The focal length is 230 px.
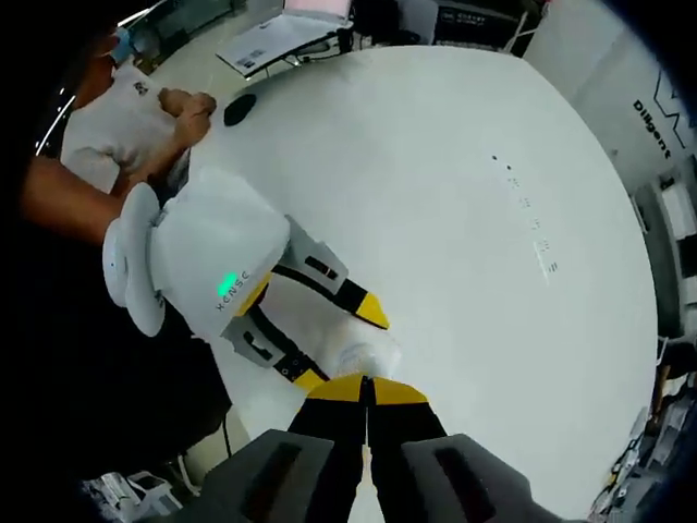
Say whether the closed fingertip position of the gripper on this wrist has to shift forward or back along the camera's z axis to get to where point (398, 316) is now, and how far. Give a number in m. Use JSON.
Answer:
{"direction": "forward", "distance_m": 0.183}

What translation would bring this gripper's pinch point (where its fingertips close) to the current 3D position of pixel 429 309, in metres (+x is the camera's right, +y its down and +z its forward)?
(0.087, 0.000, 0.182)

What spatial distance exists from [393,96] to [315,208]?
0.313m

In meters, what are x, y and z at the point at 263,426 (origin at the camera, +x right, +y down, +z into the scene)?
(-0.157, 0.253, 0.286)

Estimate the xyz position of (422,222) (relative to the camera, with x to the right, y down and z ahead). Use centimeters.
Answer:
(9.3, -7.1, 33.3)

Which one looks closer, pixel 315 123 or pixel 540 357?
pixel 540 357

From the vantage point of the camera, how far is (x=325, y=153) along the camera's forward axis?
36.3 centimetres

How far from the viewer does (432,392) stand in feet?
0.947

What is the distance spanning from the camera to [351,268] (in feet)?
1.068

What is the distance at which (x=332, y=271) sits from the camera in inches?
6.63

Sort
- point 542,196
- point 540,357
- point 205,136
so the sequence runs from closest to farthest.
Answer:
1. point 540,357
2. point 542,196
3. point 205,136

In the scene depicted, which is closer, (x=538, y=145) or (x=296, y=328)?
(x=296, y=328)

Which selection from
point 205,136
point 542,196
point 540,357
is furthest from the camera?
point 205,136

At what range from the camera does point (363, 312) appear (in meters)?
0.188

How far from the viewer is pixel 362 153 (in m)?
0.359

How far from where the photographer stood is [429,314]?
1.014 ft

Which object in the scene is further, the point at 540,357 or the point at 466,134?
the point at 466,134

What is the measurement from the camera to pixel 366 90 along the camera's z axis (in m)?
0.392

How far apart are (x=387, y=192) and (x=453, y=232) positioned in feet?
0.394

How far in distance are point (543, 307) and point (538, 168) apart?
293 mm

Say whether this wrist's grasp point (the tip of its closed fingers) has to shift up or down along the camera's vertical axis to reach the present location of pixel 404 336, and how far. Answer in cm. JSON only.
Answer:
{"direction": "down", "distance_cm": 3.6}

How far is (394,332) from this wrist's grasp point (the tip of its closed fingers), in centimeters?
18.6

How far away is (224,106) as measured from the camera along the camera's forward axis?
41.6 cm

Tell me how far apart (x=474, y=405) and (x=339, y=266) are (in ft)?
1.009

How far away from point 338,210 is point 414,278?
0.152 metres

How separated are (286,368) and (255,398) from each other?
0.657 feet

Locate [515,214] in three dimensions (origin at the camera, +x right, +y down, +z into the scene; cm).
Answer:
(27.3, -9.9, 32.9)
